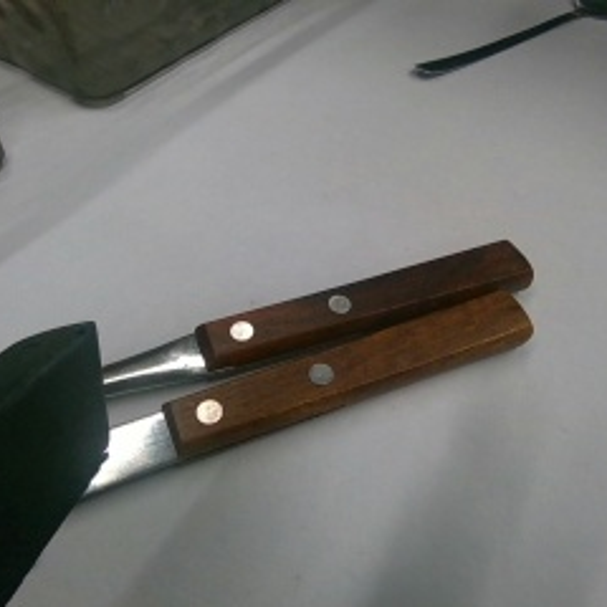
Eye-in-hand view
The spoon or the blade at 140,451, farther from camera?
the spoon
How wide is the wooden handle at 319,383, for grasping purposes, in centimetres?
roughly 1.4cm
Let me know the length of the wooden handle at 319,383. (in centimetres)
roughly 9.7cm
